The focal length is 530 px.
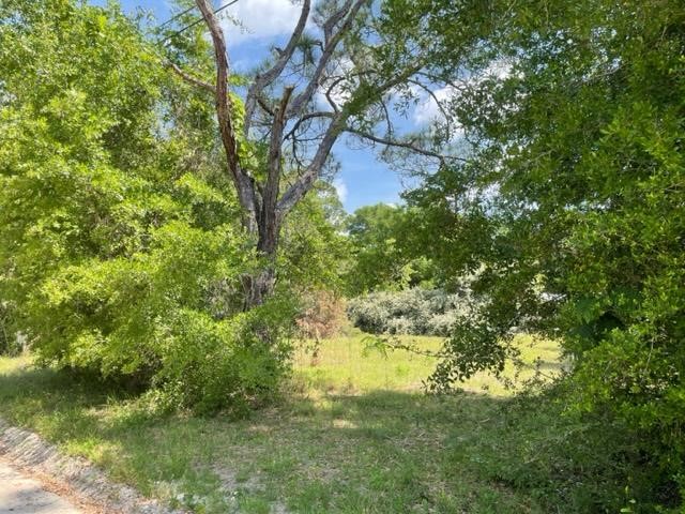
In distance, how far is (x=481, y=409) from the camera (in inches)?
298

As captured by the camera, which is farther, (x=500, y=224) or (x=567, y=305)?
(x=500, y=224)

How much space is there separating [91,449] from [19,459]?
114cm

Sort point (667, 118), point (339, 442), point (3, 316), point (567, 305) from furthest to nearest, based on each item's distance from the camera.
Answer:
point (3, 316) > point (339, 442) > point (567, 305) > point (667, 118)

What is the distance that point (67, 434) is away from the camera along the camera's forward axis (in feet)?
20.7

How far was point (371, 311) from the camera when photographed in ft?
69.4

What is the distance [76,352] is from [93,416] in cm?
94

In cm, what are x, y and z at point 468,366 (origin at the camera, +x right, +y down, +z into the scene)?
(134, 117, 571)

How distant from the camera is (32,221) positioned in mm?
7367

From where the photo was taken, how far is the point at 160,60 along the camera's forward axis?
864 cm

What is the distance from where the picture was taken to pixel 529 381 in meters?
5.21

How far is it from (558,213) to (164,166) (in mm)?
7658

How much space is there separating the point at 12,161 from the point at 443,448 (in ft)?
21.7

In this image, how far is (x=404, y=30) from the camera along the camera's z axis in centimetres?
490

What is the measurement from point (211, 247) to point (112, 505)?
2841mm

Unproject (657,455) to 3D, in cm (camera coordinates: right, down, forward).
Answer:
(184, 116, 311)

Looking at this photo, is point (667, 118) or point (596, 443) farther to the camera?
point (596, 443)

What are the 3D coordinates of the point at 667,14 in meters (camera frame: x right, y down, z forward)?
(1.60, -1.19, 2.63)

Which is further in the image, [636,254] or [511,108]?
[511,108]

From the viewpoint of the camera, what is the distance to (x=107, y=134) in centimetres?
894

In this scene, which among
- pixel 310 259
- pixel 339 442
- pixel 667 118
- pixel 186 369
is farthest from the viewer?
pixel 310 259

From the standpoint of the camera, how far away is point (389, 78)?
579cm

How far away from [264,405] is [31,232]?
3.89 meters
